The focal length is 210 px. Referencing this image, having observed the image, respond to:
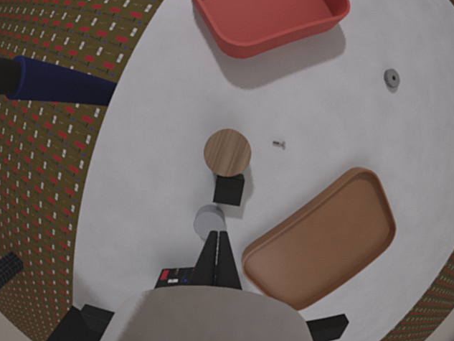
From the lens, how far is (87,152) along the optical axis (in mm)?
985

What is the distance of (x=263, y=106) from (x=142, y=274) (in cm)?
34.0

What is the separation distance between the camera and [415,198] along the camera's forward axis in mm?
293

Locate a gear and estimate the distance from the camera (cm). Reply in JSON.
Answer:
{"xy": [391, 78], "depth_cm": 24.0}

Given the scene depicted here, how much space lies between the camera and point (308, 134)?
27.2 cm

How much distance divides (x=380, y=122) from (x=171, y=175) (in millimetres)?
328

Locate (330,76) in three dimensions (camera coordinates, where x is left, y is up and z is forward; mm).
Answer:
(-147, 133, 254)

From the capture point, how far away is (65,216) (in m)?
1.07

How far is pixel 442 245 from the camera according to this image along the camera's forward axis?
0.32m

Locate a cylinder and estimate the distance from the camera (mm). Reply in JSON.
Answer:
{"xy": [227, 153], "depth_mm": 222}

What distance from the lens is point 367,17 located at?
8.98 inches

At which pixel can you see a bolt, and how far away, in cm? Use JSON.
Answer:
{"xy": [280, 143], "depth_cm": 27.1}

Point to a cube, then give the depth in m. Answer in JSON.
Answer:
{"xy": [229, 189], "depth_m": 0.254}

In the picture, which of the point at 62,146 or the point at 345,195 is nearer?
the point at 345,195

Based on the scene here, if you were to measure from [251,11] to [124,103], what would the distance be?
219mm

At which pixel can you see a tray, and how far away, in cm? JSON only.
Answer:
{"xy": [323, 241], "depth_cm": 30.5}

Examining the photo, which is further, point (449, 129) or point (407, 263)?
point (407, 263)

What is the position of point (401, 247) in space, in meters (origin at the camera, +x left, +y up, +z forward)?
(-0.367, -0.163, 0.316)

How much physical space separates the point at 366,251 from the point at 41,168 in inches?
64.24

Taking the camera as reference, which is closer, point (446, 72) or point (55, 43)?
point (446, 72)

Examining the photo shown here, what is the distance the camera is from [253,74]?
25.7 centimetres

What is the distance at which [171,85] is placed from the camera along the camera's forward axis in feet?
0.85
